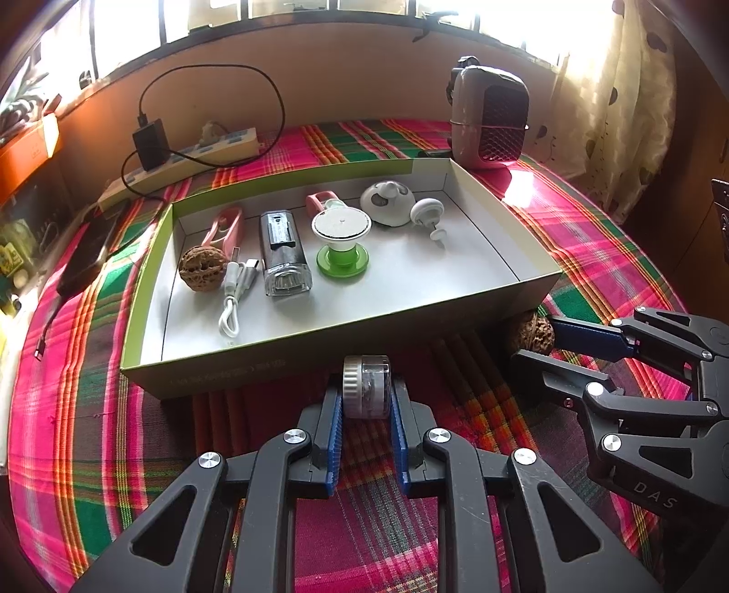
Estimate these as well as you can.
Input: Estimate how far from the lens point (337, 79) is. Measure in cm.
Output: From the lens, point (337, 79) is about 34.9 centimeters away.
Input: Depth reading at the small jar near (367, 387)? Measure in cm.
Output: Looking through the camera, the small jar near (367, 387) is about 10.3 centimeters away.
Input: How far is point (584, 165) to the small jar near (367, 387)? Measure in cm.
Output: Going straight from point (584, 165) to the small jar near (367, 387) covers 75.0 centimeters.
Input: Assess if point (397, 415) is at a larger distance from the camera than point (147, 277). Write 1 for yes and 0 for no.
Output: 0
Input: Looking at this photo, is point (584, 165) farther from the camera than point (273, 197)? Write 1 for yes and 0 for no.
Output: 1
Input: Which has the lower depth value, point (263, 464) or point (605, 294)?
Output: Out of point (263, 464) and point (605, 294), closest to the camera is point (263, 464).
